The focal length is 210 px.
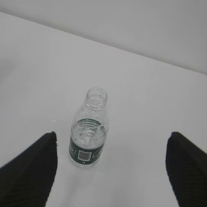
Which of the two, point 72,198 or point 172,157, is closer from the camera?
point 172,157

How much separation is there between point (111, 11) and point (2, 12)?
361mm

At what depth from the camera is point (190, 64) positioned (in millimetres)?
674

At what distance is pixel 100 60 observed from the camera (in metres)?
0.626

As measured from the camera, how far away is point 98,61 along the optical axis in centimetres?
61.8

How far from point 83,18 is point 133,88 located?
283mm

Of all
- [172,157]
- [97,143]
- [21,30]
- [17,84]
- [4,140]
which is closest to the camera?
[172,157]

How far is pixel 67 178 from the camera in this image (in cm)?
38.2

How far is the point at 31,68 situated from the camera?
550mm

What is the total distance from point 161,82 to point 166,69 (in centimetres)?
7.1

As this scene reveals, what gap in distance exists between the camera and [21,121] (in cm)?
44.2

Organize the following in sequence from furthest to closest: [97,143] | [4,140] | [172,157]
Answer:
1. [4,140]
2. [97,143]
3. [172,157]

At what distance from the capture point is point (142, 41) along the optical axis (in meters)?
0.661

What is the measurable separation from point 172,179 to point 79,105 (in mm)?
398

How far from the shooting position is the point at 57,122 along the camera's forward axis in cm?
45.5

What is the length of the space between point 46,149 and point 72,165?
1.016ft

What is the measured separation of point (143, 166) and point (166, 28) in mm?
410

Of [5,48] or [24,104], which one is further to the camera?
[5,48]

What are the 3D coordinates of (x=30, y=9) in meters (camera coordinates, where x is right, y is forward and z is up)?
(-0.235, 0.687, 0.304)

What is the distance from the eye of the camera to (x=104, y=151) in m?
0.429

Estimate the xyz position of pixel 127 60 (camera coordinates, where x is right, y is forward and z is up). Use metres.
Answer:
(0.075, 0.647, 0.131)

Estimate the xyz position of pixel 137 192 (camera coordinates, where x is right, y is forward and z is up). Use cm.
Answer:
(6.0, 38.4, -16.0)

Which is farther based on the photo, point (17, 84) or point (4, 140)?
point (17, 84)
